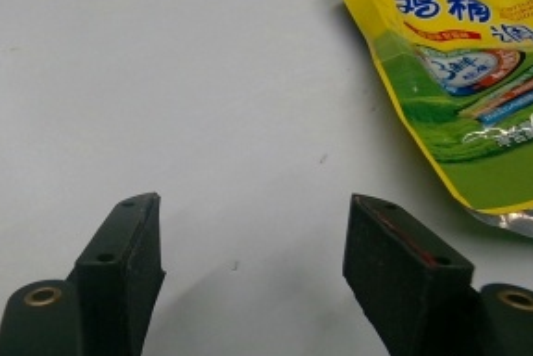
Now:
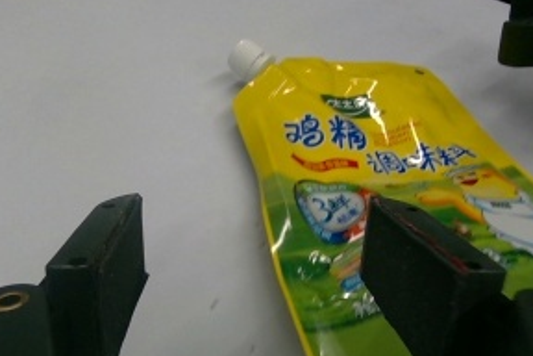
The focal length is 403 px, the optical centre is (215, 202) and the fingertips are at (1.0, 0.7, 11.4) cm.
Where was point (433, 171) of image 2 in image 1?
out of view
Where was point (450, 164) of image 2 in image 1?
out of view
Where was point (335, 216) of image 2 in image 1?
[460, 74]
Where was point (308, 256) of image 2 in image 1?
[434, 103]
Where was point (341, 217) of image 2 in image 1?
[467, 75]
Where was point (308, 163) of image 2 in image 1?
[423, 32]
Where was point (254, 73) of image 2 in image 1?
out of view
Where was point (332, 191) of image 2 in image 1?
[452, 56]
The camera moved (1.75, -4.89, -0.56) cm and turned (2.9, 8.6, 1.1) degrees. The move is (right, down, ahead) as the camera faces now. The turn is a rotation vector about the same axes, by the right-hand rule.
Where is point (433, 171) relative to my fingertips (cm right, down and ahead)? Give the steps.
Match in image 1: out of view, so can't triangulate
Estimated depth ≈ 20.6 cm
Right of the camera ≈ 11.3 cm
Down from the camera ≈ -1.6 cm
From the fingertips = (right, down, depth) − fingertips = (11.3, -1.6, 20.6) − (1.0, 0.7, 11.4) = (10.3, -2.3, 9.2) cm
Between the fingers? no
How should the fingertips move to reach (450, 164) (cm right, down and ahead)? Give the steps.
Match in image 1: out of view, so can't triangulate
Estimated depth ≈ 20.9 cm
Right of the camera = (x − centre x) × depth / focal length = (450 − 215) × 20.9 / 403 = 12.2 cm
Down from the camera = (y − centre y) × depth / focal length = (164 − 202) × 20.9 / 403 = -2.0 cm
From the fingertips = (right, down, depth) − fingertips = (12.2, -2.0, 20.9) − (1.0, 0.7, 11.4) = (11.2, -2.7, 9.5) cm
Between the fingers? no
